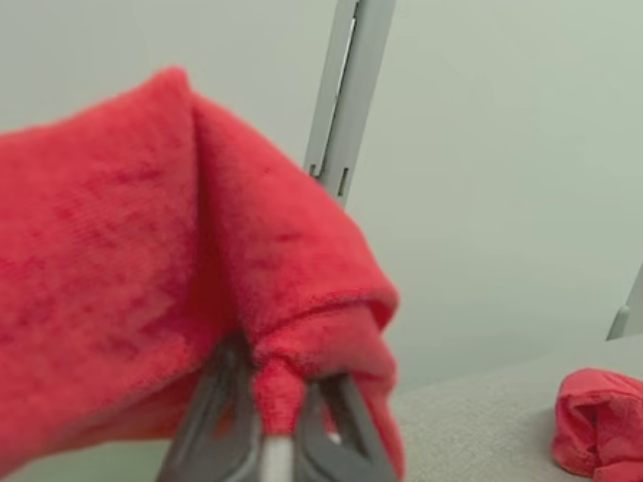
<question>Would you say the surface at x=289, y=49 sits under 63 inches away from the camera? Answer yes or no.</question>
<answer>Yes.</answer>
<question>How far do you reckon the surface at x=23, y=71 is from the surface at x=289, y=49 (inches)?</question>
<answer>10.9 inches.</answer>
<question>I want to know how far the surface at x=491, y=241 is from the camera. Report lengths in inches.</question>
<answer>43.5 inches.</answer>
